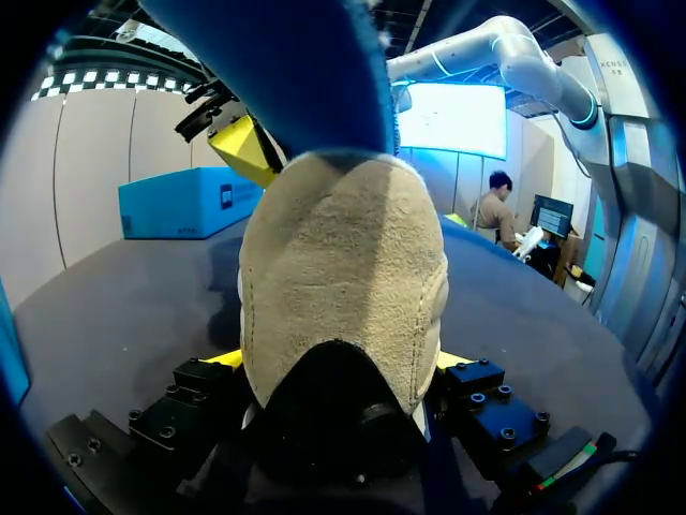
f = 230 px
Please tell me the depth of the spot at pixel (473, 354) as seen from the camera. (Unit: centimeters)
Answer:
14.4 centimetres
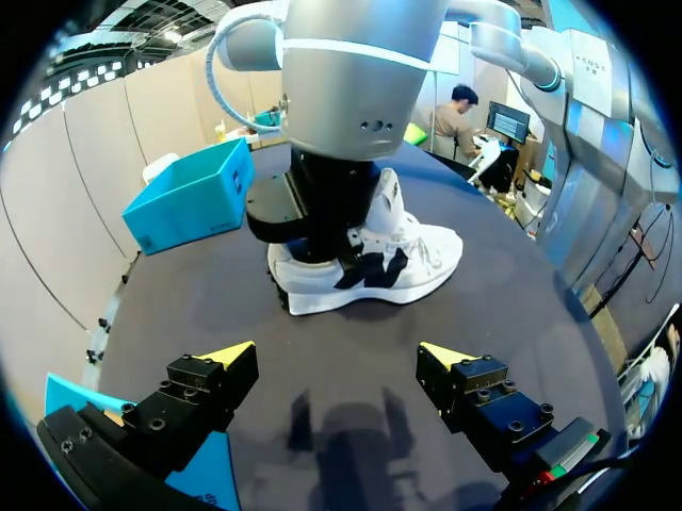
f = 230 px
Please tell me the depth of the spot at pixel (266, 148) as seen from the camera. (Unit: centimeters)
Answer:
93.7 centimetres
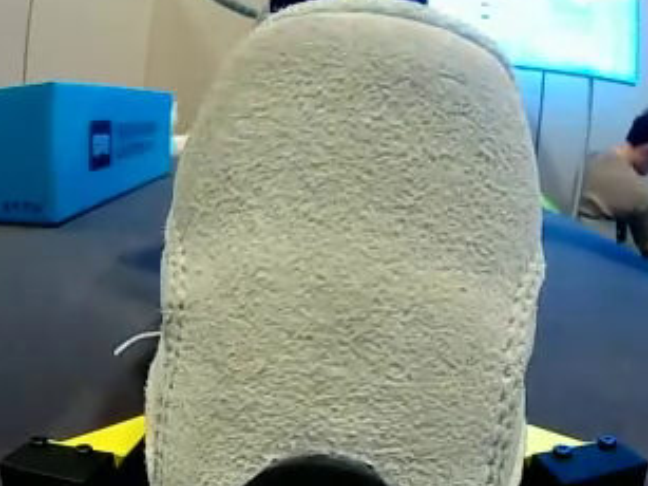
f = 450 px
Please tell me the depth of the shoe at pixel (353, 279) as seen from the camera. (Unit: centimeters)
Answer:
6.4 centimetres
